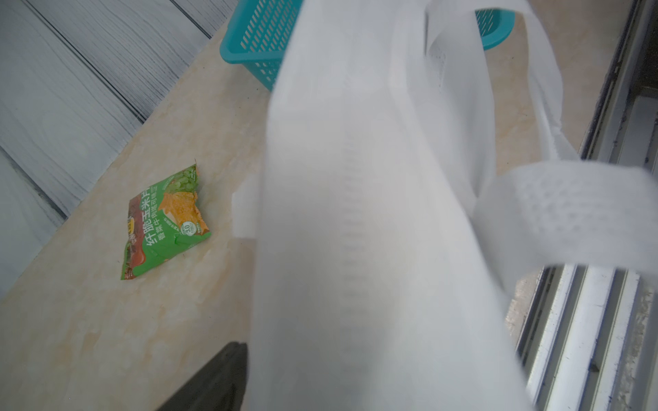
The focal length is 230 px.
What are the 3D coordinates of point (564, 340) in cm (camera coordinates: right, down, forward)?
(21.8, 10.9, 22.0)

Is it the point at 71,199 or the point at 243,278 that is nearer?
the point at 243,278

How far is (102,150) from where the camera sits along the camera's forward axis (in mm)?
440

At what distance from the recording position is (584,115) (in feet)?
0.926

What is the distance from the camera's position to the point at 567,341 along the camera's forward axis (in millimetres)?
219

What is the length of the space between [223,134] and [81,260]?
0.303m

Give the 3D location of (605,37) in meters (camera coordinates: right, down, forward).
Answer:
(0.359, -0.229, 0.310)

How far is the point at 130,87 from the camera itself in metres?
0.441

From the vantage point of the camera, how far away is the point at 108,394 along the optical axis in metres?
0.297

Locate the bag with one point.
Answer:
[355, 213]

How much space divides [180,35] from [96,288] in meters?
0.474

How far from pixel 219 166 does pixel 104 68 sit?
27.4 cm

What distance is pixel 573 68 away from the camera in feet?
1.001

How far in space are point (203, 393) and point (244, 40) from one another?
409mm

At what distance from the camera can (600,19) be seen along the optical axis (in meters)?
0.320

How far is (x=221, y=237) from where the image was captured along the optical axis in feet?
1.098

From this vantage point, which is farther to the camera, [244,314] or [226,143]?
[226,143]
